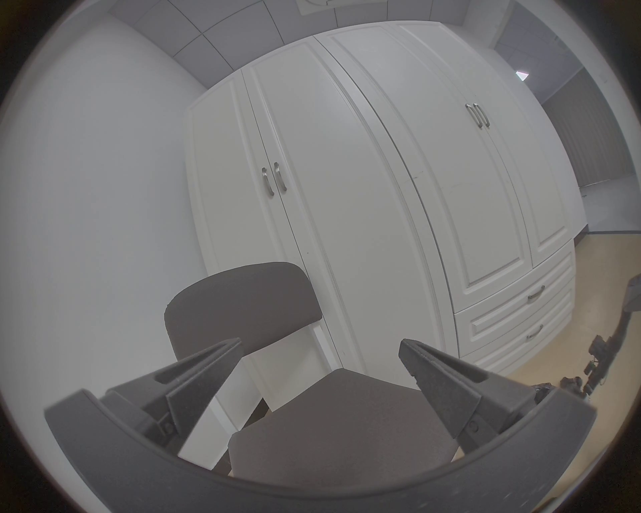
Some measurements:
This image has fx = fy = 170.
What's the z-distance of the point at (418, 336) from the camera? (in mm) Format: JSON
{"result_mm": 472}
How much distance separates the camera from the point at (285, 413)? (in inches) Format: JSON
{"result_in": 12.3}
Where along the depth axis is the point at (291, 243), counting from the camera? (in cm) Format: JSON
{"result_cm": 53.6}
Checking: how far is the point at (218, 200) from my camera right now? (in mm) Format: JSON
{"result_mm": 587}
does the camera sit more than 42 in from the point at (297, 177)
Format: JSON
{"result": false}
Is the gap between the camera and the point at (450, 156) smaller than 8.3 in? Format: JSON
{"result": false}
